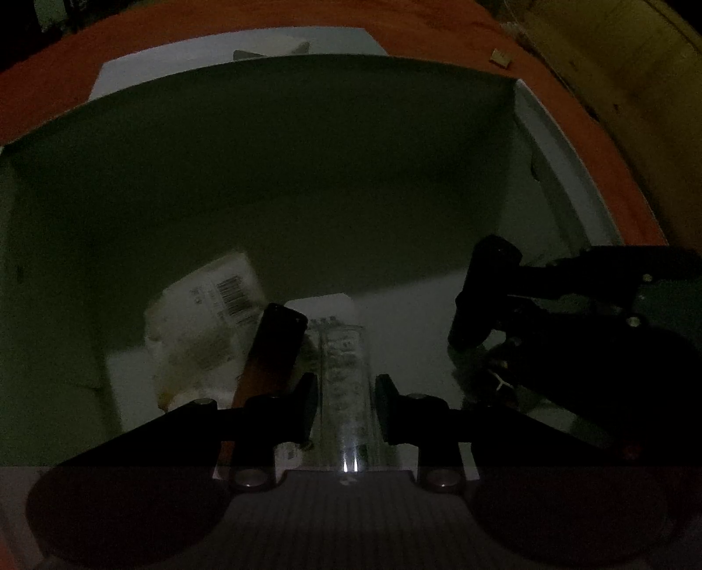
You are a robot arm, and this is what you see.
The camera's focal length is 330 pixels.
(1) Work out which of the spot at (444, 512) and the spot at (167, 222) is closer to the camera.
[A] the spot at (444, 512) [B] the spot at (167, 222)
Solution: A
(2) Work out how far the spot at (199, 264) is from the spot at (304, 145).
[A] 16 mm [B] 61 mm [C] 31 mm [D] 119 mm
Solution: D
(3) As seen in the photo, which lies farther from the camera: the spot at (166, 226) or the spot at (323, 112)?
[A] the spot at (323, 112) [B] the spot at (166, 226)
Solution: B
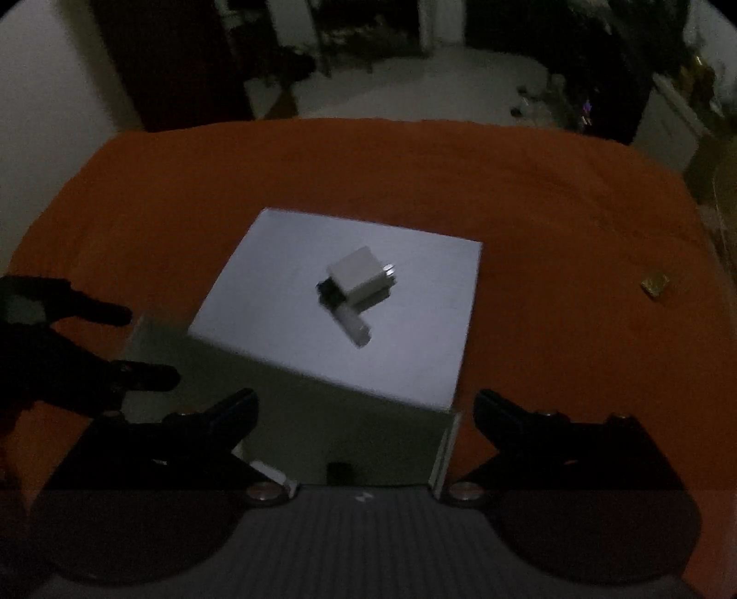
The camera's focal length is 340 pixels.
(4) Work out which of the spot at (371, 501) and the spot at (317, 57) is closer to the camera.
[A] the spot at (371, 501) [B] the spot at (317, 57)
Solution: A
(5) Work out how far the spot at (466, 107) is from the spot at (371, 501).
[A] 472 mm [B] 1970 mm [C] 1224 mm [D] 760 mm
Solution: B
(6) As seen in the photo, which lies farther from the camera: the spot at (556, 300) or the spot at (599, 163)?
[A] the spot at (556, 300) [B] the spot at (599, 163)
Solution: B
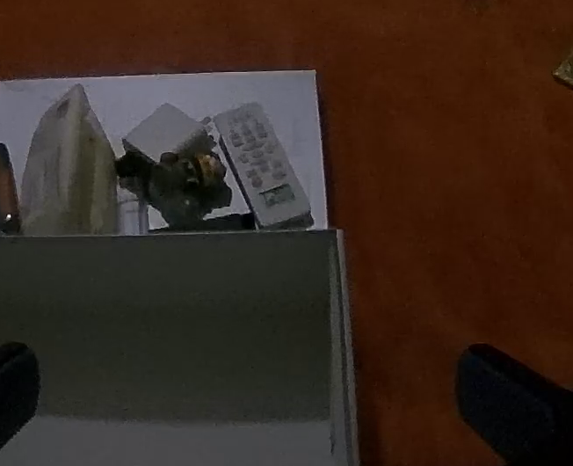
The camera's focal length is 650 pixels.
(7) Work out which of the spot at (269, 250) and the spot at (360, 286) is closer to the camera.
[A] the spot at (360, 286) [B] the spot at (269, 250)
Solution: B
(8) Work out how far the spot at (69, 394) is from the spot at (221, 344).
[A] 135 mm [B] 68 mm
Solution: A
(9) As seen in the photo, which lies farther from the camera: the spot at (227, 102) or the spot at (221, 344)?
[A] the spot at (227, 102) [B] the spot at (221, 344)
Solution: A
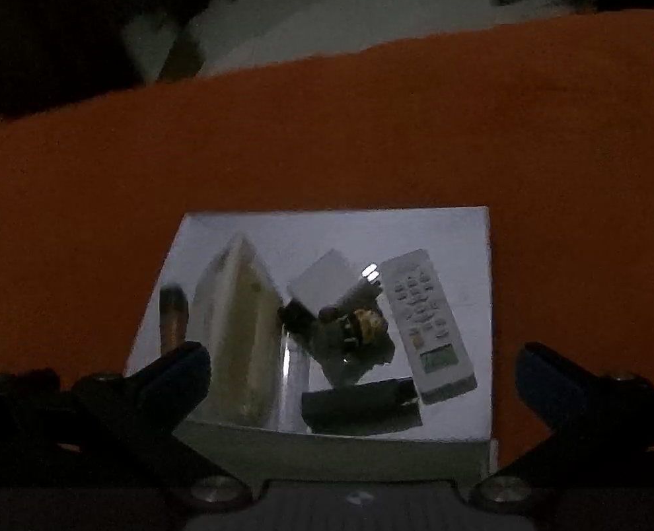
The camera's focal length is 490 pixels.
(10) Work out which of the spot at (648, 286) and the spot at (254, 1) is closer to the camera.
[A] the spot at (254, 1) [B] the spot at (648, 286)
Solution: B
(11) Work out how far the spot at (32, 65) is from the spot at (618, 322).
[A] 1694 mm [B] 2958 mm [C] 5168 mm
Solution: A
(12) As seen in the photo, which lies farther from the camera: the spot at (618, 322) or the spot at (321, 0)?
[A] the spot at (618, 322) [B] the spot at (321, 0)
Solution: B
